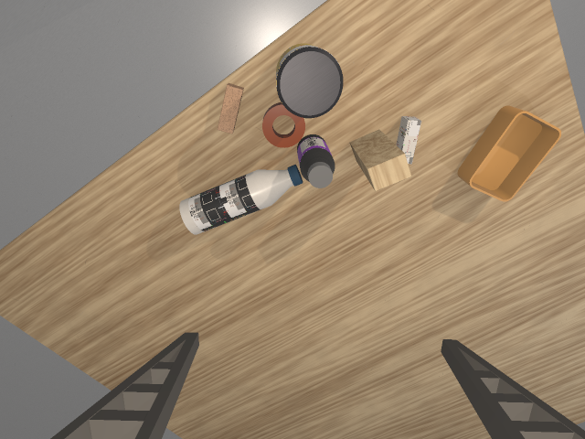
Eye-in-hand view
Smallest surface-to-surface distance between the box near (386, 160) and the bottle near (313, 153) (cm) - 3 cm
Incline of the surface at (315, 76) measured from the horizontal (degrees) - 0 deg
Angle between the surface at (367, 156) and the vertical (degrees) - 0 deg
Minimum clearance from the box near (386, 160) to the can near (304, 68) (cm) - 8 cm
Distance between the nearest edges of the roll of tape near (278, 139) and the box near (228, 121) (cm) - 4 cm
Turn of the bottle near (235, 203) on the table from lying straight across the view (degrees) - 22 deg
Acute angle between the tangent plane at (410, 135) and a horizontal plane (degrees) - 1 deg
